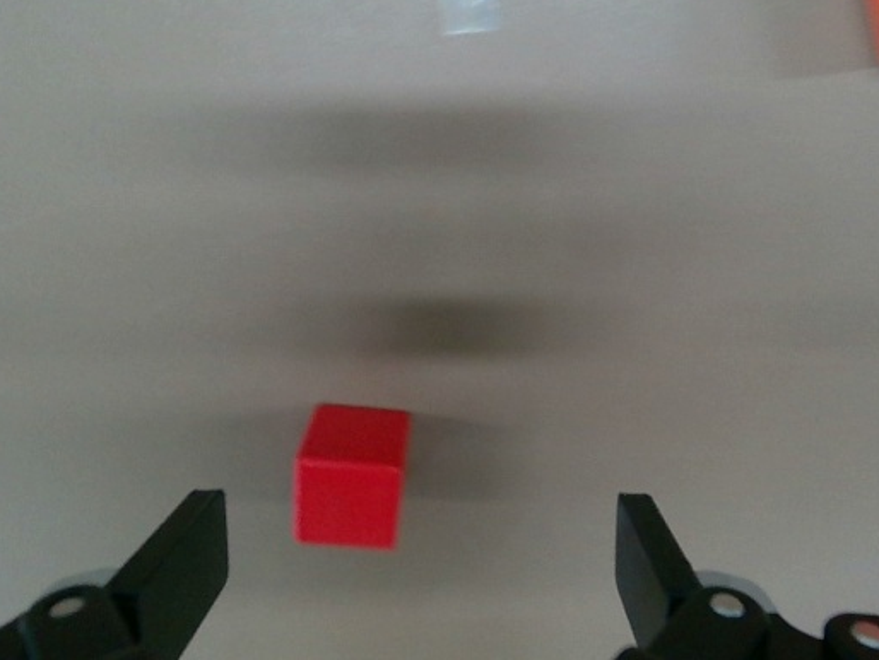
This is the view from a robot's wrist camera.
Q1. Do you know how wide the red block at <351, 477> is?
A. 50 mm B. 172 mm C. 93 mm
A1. A

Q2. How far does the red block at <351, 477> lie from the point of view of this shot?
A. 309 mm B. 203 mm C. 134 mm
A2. A

